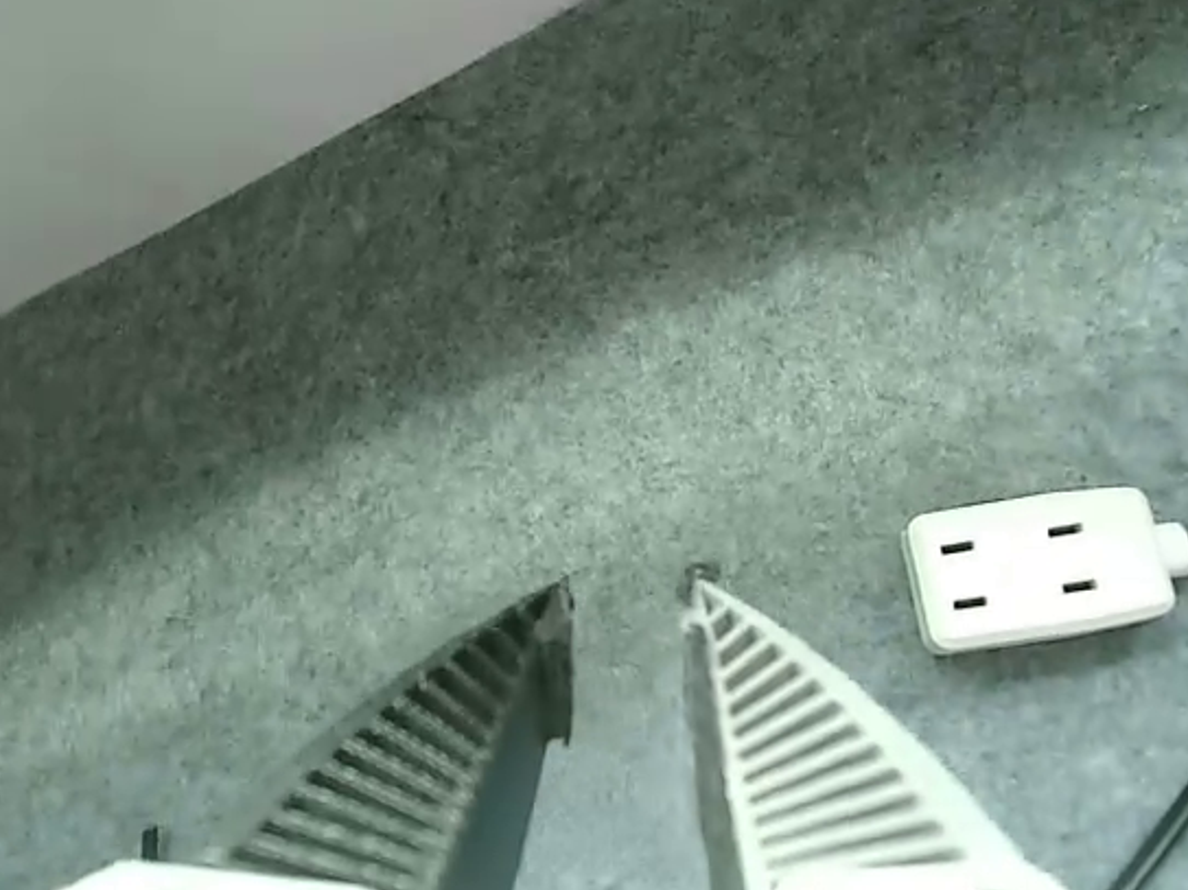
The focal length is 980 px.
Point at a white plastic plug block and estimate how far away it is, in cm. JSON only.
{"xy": [1044, 567], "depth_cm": 20.4}
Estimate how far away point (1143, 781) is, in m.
0.21
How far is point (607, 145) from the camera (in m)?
0.29
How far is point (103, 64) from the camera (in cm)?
26.7
